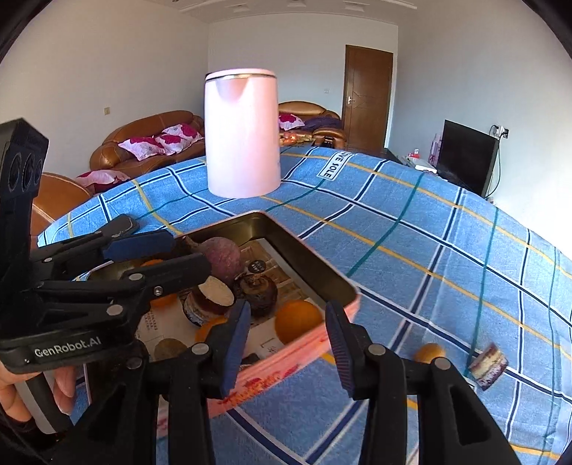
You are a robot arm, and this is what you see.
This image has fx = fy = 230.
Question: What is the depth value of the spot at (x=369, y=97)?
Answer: 346.6 cm

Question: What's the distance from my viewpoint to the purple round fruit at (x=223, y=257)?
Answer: 18.4 cm

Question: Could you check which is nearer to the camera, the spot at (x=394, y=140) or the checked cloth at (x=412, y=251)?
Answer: the checked cloth at (x=412, y=251)

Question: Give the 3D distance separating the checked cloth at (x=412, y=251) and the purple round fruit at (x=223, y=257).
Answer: 22.8 cm

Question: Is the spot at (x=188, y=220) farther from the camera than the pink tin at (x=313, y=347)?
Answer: yep

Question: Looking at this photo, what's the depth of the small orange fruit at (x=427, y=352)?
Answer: 13.1 cm

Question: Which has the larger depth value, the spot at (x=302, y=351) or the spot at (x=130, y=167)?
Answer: the spot at (x=130, y=167)

